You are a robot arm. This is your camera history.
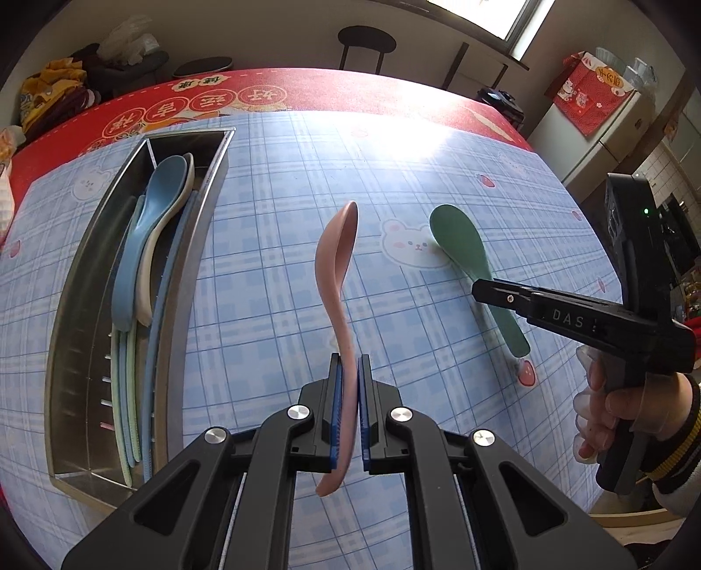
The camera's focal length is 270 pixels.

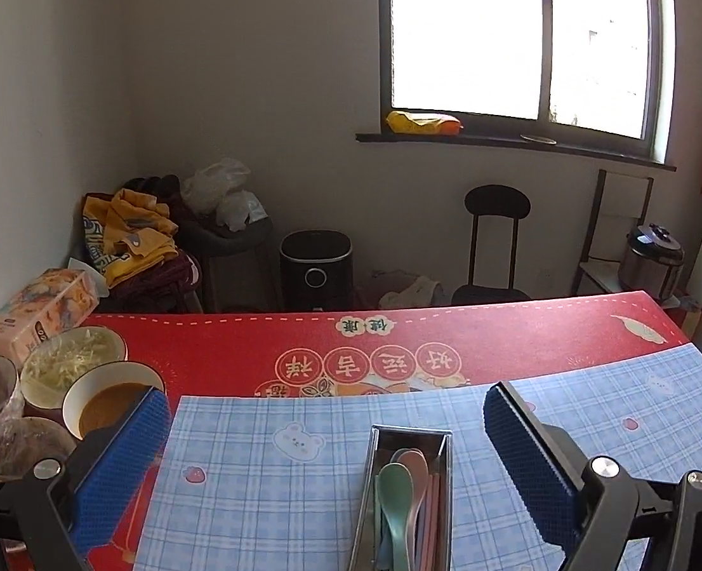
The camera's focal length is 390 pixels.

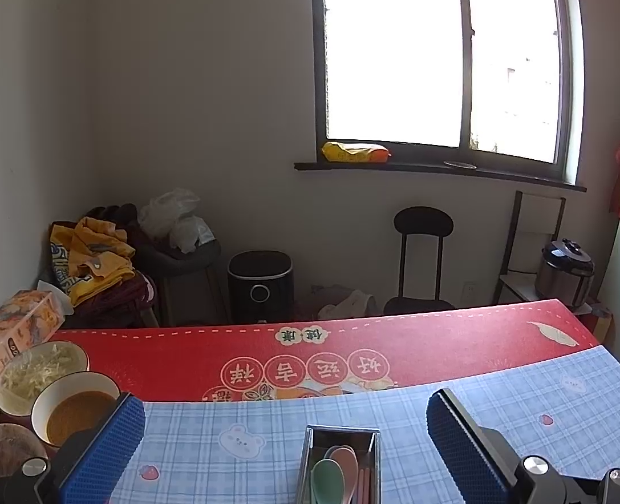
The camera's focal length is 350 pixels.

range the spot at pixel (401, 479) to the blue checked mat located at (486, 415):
18.8cm
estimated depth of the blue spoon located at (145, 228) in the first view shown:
14.6cm
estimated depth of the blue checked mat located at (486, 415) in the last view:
46.3cm
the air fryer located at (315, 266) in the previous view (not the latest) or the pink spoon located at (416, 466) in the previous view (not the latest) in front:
The pink spoon
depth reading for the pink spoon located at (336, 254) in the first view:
13.0cm
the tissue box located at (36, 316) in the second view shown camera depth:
52.0cm
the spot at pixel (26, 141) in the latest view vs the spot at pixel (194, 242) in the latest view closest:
The spot at pixel (26, 141) in the latest view
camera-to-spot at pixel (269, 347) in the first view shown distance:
15.9cm
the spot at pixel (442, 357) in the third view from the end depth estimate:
18.3cm
